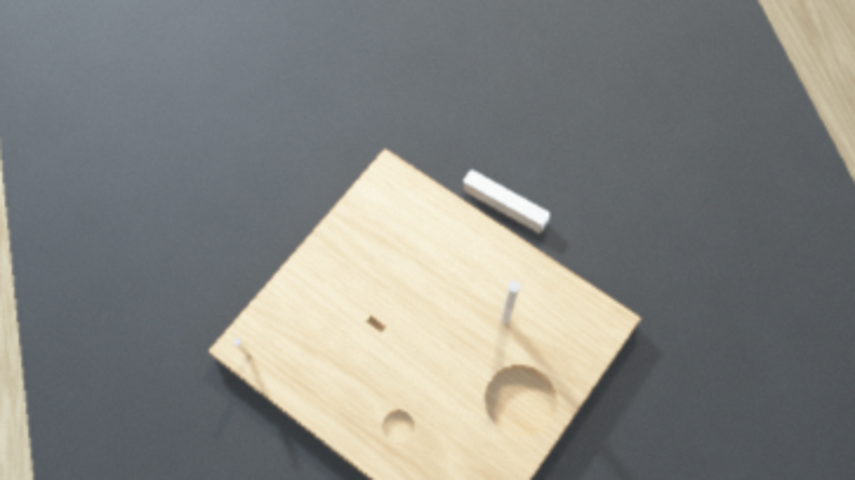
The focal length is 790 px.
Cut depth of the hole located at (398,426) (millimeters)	5 mm
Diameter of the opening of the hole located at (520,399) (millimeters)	47 mm
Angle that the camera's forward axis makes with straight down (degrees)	24 degrees
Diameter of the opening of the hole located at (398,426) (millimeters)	21 mm
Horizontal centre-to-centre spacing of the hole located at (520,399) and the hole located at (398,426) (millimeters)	80 mm
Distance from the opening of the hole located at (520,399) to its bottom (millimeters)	11 mm
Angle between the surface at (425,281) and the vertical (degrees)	90 degrees
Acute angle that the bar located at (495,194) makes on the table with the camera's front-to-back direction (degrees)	56 degrees
